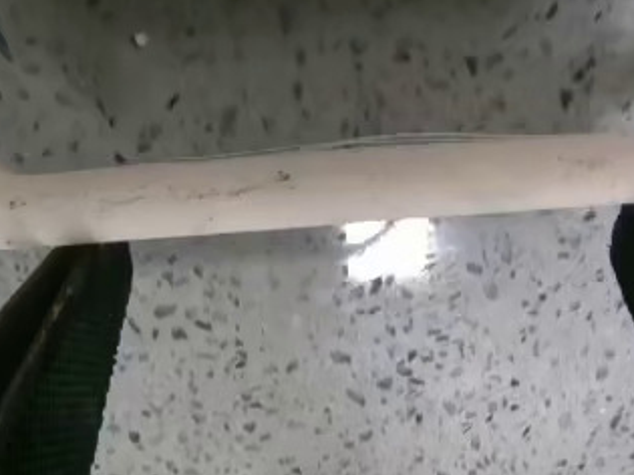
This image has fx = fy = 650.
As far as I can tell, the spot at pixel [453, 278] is 15.2 cm from the camera.
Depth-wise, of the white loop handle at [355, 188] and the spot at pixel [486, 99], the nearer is the white loop handle at [355, 188].
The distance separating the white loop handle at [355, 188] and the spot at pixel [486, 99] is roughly 4.3 cm.
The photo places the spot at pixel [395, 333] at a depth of 15.7 cm.
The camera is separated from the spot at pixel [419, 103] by 13.4 cm.
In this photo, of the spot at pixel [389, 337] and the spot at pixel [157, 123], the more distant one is the spot at pixel [389, 337].
